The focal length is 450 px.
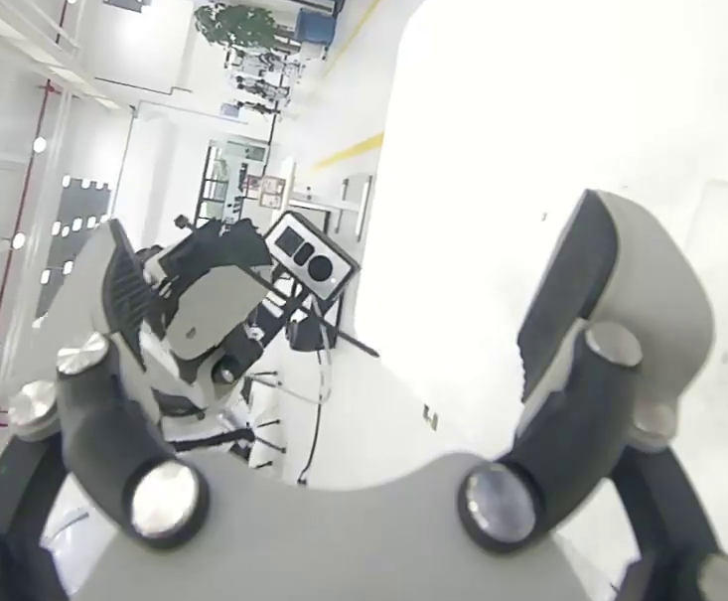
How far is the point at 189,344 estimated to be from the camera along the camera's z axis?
0.196 m

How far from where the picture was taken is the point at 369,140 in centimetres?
317.0

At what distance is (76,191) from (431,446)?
23.303 feet

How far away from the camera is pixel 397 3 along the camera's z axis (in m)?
2.876

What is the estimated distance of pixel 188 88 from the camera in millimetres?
6338

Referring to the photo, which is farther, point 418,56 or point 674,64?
point 418,56

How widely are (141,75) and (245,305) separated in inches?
306.89

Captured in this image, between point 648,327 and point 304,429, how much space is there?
12.789 feet

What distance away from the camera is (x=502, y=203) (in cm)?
42.4

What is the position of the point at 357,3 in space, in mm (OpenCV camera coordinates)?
(-65, -3124, 4059)

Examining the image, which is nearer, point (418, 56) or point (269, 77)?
point (418, 56)

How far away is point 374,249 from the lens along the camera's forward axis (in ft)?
2.501

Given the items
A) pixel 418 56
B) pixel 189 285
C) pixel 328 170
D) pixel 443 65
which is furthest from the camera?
pixel 328 170

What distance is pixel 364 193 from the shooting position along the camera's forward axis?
3.143 metres

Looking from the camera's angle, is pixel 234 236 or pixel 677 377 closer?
pixel 677 377

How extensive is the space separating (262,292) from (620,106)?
0.274m

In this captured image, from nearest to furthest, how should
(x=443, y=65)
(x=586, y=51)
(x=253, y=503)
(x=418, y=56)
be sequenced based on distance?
(x=253, y=503)
(x=586, y=51)
(x=443, y=65)
(x=418, y=56)

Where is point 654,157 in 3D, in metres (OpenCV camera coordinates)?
(0.181, -0.091, 0.273)

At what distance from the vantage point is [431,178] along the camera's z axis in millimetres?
576

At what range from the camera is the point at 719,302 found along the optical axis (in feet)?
0.796

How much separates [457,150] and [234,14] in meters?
5.669

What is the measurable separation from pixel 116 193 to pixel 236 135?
7.097 feet

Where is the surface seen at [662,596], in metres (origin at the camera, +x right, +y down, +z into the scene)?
(0.042, 0.039, 0.078)
